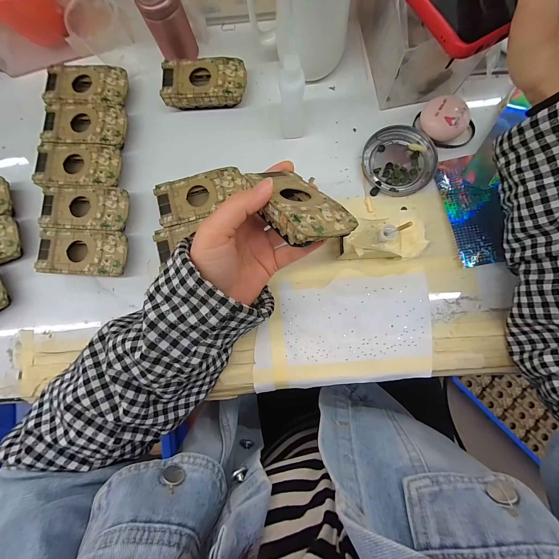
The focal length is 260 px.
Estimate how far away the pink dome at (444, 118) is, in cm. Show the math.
Edges: (418, 119), (470, 118)
Physical size ≈ 5.6 cm
Size in pixels = √((470 − 418)² + (119 − 118)²) = 52 px
Distance = focal length × physical size / size in pixels = 260 × 5.6 / 52 = 28.0 cm
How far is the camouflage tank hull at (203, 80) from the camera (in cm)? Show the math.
Edges: (161, 86), (247, 81)
Physical size ≈ 10.2 cm
Size in pixels = √((247 − 161)² + (86 − 81)²) = 86 px
Distance = focal length × physical size / size in pixels = 260 × 10.2 / 86 = 30.8 cm
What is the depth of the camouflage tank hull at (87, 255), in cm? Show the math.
Edges: (38, 249), (127, 255)
Physical size ≈ 10.0 cm
Size in pixels = √((127 − 38)² + (255 − 249)²) = 89 px
Distance = focal length × physical size / size in pixels = 260 × 10.0 / 89 = 29.2 cm
